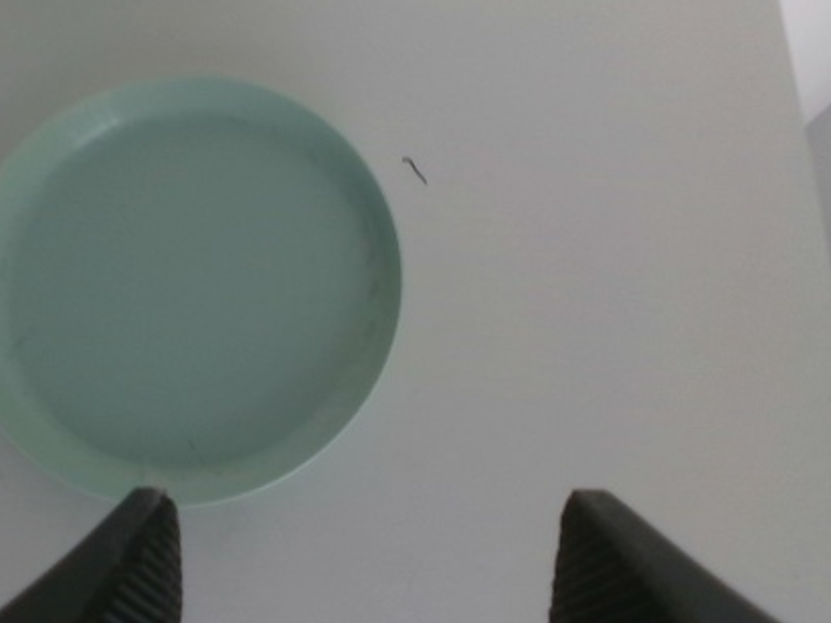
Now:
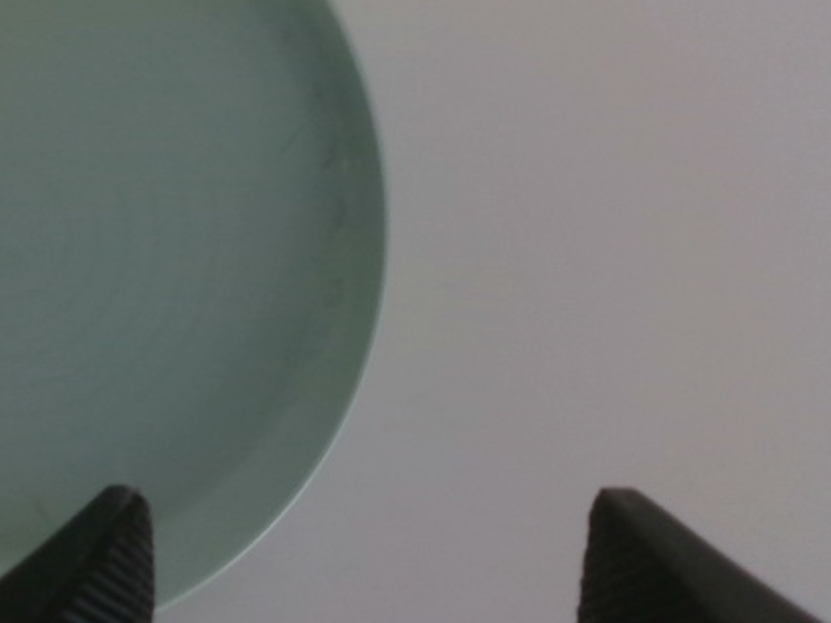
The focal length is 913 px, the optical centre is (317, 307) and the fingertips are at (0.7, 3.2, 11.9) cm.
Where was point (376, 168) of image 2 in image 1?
[396, 266]
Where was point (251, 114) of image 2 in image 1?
[328, 235]
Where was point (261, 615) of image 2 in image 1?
[315, 512]
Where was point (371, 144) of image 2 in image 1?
[395, 252]
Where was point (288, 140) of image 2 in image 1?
[347, 249]
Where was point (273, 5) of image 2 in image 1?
[343, 182]
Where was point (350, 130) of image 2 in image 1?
[382, 246]
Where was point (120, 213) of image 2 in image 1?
[249, 283]
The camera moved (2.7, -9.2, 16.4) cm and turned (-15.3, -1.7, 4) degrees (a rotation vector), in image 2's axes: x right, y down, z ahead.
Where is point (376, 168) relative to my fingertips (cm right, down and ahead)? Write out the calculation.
Same point in image 1: (396, 266)
Lens distortion: small
Without the rotation = (396, 266) rotated by (15.3, 1.7, -4) degrees = (416, 5)
Shift in y = 5 - 168 = -163 px
Pixels from centre = 5 - 307 = -302 px
Depth = (focal length · move down - pixels from centre · move ahead) / shift = (913 · (-9.2) - (-302) · 16.4) / (-163) = (-8399.6 - (-4952.8)) / (-163) = -3446.8 / (-163) = 21.1 cm
Right of the camera = (x - centre x) · depth / focal length = (376 - 317) · 21.1 / 913 = 1.4 cm
Down from the camera = (y - centre y) · depth / focal length = (168 - 307) · 21.1 / 913 = -3.2 cm
Offset = (right, down, depth) - fingertips = (1.4, -3.2, 21.1) - (0.7, 3.2, 11.9) = (0.7, -6.4, 9.2) cm
Is that point where the fingertips would close? no
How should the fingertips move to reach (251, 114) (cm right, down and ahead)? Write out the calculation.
Same point in image 1: (328, 235)
Lens distortion: small
Without the rotation = (328, 235) rotated by (15.3, 1.7, -4) degrees = (342, -23)
Shift in y = -23 - 114 = -137 px
Pixels from centre = -23 - 307 = -330 px
Depth = (focal length · move down - pixels from centre · move ahead) / shift = (913 · (-9.2) - (-330) · 16.4) / (-137) = (-8399.6 - (-5412)) / (-137) = -2987.6 / (-137) = 21.8 cm
Right of the camera = (x - centre x) · depth / focal length = (251 - 317) · 21.8 / 913 = -1.6 cm
Down from the camera = (y - centre y) · depth / focal length = (114 - 307) · 21.8 / 913 = -4.6 cm
Offset = (right, down, depth) - fingertips = (-1.6, -4.6, 21.8) - (0.7, 3.2, 11.9) = (-2.3, -7.8, 9.9) cm
Is that point where the fingertips would close? no
